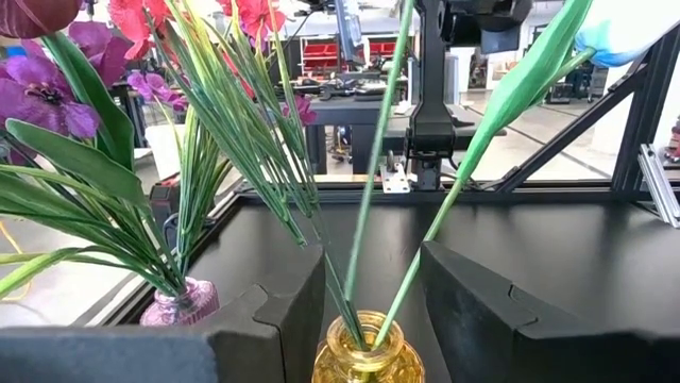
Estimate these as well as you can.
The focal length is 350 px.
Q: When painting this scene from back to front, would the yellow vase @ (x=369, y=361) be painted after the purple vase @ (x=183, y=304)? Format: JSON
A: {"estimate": "yes"}
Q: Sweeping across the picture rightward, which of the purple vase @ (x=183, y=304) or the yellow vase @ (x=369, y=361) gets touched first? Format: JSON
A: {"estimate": "the purple vase"}
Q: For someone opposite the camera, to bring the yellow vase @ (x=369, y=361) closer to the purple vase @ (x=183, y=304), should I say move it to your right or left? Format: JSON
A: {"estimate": "right"}
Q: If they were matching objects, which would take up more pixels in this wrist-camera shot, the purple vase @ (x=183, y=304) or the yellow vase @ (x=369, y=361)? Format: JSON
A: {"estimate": "the yellow vase"}
